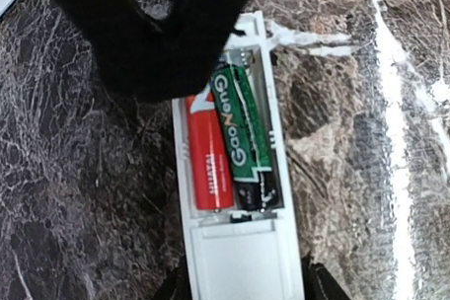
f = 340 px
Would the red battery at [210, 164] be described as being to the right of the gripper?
no
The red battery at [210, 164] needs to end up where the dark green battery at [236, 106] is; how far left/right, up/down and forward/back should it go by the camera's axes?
right: 0.7cm, then up: 1.5cm, then forward: 0.3cm
